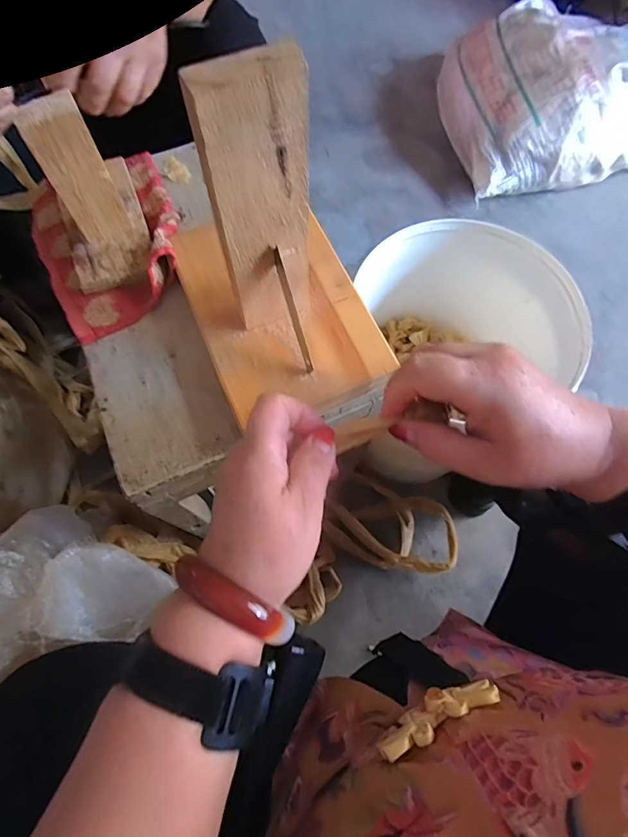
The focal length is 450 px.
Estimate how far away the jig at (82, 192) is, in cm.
37.4
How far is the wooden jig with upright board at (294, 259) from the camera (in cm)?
30.0
